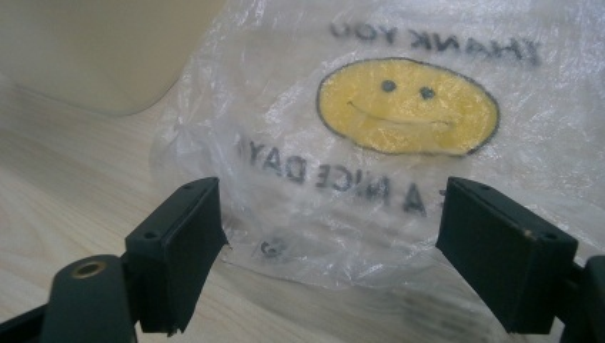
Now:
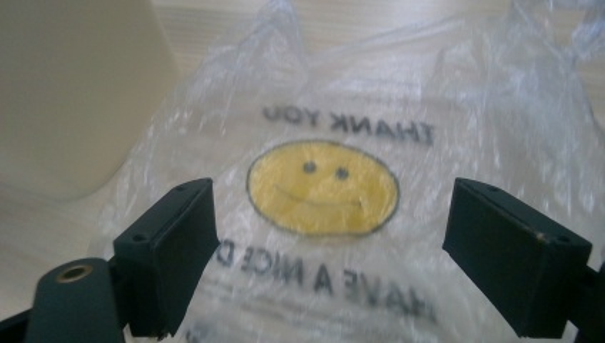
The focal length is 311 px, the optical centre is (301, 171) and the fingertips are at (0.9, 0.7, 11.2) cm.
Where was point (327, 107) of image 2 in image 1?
[405, 24]
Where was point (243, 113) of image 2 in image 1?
[307, 30]
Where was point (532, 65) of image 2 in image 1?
out of view
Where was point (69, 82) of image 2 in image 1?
out of view
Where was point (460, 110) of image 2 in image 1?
[574, 25]
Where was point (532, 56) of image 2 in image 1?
out of view
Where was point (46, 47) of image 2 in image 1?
out of view
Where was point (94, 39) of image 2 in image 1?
out of view
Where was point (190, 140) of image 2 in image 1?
[252, 54]
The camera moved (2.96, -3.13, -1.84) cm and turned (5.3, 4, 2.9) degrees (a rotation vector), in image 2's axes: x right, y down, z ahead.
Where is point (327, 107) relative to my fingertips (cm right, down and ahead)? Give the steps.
Match in image 1: (405, 24)
Lens distortion: small
With the camera's turn undone = (405, 24) rotated by (-5.3, -4, -2.9) degrees = (372, 56)
Disparity in y = 56 − 107 = -51 px
Pixels from centre = 56 − 171 = -115 px
Depth = (focal length × move down − pixels from centre × move ahead) / disparity = (311 × (-3.13) − (-115) × (-1.84)) / (-51) = (-973.43 − 211.6) / (-51) = -1185.03 / (-51) = 23.2 cm
Right of the camera = (x − centre x) × depth / focal length = (327 − 301) × 23.2 / 311 = 1.9 cm
Down from the camera = (y − centre y) × depth / focal length = (107 − 171) × 23.2 / 311 = -4.8 cm
Offset = (right, down, depth) − fingertips = (1.9, -4.8, 23.2) − (0.9, 0.7, 11.2) = (1.0, -5.5, 12.0) cm
Is that point where the fingertips would close? no
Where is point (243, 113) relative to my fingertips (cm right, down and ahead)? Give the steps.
Match in image 1: (307, 30)
Lens distortion: small
With the camera's turn undone = (307, 30) rotated by (-5.3, -4, -2.9) degrees = (279, 64)
Disparity in y = 64 − 113 = -49 px
Pixels from centre = 64 − 171 = -107 px
Depth = (focal length × move down − pixels from centre × move ahead) / disparity = (311 × (-3.13) − (-107) × (-1.84)) / (-49) = (-973.43 − 196.88) / (-49) = -1170.31 / (-49) = 23.9 cm
Right of the camera = (x − centre x) × depth / focal length = (243 − 301) × 23.9 / 311 = -4.5 cm
Down from the camera = (y − centre y) × depth / focal length = (113 − 171) × 23.9 / 311 = -4.5 cm
Offset = (right, down, depth) − fingertips = (-4.5, -4.5, 23.9) − (0.9, 0.7, 11.2) = (-5.4, -5.2, 12.7) cm
Is that point where the fingertips would close? no
